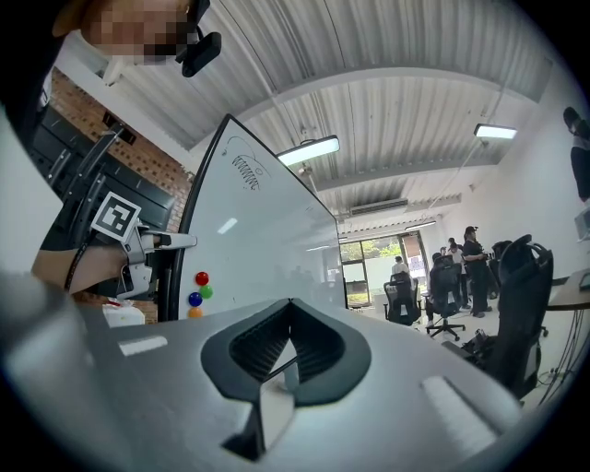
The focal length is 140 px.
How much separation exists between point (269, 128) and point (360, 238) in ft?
11.724

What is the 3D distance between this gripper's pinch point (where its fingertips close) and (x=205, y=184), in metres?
0.336

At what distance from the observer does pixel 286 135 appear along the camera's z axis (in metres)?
1.480

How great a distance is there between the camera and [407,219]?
10.965 ft

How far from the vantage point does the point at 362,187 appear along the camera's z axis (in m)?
2.331

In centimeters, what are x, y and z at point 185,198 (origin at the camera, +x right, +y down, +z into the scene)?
(-121.0, -38.0, 127.9)

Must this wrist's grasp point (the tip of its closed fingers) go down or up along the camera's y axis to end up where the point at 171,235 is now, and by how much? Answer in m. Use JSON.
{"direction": "up", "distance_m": 0.049}

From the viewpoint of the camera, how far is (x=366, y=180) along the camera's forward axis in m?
1.983

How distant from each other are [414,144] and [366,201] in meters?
1.459

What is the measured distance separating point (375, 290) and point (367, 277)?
1.448 ft

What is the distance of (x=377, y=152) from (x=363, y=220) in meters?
1.577

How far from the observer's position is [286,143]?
1.582 metres

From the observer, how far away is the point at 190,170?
1.332 meters

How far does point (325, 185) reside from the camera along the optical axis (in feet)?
7.267

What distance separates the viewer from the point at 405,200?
2.330 meters

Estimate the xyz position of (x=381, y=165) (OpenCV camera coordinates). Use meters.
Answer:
(1.328, -1.055, 1.849)

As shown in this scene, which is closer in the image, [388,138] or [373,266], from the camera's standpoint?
[388,138]

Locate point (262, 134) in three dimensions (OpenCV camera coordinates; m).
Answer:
(-0.399, -1.179, 1.432)

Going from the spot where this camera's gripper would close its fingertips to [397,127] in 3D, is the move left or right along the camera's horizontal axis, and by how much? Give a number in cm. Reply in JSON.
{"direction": "right", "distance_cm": 126.0}

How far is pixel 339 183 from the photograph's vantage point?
2.136 m

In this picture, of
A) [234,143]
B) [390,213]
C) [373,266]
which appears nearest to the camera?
[234,143]

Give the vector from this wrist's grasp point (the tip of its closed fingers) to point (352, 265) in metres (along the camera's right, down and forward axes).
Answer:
(1.659, 0.902, 3.730)

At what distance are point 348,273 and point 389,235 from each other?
163.1cm

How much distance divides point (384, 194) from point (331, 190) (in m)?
1.226

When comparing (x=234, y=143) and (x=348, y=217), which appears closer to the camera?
(x=234, y=143)

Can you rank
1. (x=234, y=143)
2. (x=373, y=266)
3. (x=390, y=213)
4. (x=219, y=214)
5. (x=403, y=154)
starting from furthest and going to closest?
1. (x=373, y=266)
2. (x=390, y=213)
3. (x=403, y=154)
4. (x=234, y=143)
5. (x=219, y=214)

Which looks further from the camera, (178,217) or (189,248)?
(178,217)
